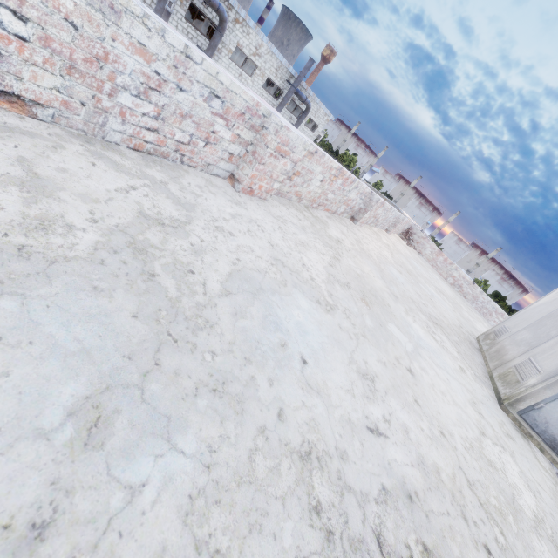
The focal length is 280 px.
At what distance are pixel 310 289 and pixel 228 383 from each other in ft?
4.55

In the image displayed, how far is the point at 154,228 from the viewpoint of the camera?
63.9 inches

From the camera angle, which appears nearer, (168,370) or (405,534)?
(168,370)

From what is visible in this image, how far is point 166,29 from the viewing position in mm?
1644

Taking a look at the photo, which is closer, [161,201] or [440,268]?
[161,201]

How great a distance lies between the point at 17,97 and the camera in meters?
1.48

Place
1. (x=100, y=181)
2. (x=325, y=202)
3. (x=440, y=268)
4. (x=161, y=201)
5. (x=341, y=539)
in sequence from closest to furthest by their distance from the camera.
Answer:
1. (x=341, y=539)
2. (x=100, y=181)
3. (x=161, y=201)
4. (x=325, y=202)
5. (x=440, y=268)

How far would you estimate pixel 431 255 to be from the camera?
45.6ft

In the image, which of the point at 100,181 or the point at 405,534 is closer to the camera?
the point at 405,534

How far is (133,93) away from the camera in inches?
71.0

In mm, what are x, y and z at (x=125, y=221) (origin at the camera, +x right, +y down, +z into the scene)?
(-824, -307, 1502)

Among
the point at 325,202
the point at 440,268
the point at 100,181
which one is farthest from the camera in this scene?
the point at 440,268

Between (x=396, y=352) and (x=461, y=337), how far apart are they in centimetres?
392

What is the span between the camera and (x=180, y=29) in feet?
60.6

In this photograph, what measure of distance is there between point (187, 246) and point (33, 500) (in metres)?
1.28

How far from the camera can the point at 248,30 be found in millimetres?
21250

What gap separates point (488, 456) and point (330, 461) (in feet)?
7.13

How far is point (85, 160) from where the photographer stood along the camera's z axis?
1.64 metres

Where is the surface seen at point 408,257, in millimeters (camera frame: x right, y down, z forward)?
(4456, -735, 9602)

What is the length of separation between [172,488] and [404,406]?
1.83 metres

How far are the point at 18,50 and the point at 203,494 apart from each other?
2.11 metres

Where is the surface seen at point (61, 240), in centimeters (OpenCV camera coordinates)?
(-91, -16, 117)

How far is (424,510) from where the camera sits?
58.1 inches
